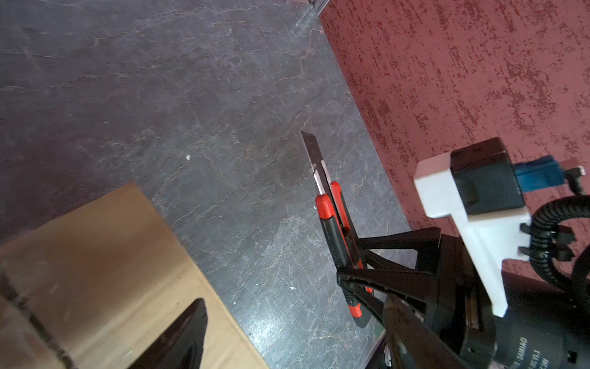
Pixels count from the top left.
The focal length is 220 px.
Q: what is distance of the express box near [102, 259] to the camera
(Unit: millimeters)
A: about 120 mm
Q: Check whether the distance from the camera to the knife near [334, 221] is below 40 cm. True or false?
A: true
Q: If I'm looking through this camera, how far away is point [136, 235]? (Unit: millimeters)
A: about 131 mm
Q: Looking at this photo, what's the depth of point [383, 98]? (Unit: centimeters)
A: about 59.4 cm
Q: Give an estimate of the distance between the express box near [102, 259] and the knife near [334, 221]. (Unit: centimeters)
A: about 15.0 cm
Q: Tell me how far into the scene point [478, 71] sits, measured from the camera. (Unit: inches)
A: about 17.4 in
